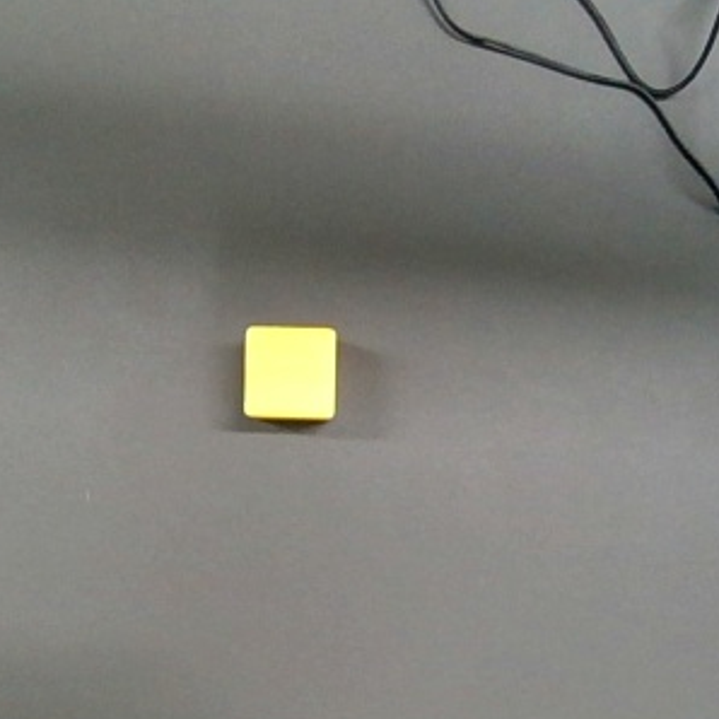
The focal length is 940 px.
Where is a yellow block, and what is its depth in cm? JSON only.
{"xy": [290, 360], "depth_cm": 52.1}
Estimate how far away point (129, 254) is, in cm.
56.1
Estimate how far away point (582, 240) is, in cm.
56.0
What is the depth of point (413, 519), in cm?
56.5
